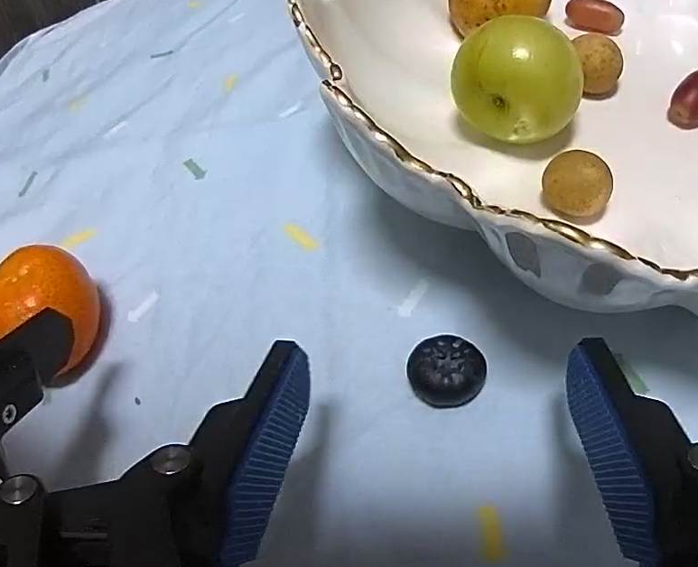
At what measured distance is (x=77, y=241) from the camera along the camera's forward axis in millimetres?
216

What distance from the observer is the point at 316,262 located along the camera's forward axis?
0.19 m

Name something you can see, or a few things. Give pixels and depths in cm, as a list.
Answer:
- blueberry (445, 368): 14.9 cm

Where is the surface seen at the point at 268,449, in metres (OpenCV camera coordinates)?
(-0.015, 0.031, 0.100)

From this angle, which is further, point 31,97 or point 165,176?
point 31,97

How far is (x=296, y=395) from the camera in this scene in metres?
0.12

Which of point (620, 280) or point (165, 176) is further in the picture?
point (165, 176)

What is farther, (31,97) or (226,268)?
(31,97)

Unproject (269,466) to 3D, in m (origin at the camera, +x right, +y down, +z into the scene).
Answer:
(-0.016, 0.034, 0.100)

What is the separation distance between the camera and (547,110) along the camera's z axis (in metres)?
0.17

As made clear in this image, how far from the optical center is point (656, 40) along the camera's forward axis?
0.23 m

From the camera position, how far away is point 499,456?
0.460 feet

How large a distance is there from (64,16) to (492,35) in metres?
0.43

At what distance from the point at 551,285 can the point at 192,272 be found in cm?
12.9

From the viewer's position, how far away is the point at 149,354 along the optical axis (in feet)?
0.59

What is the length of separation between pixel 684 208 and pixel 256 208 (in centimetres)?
15.8

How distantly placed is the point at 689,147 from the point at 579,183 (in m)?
0.07

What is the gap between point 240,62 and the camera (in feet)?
0.91
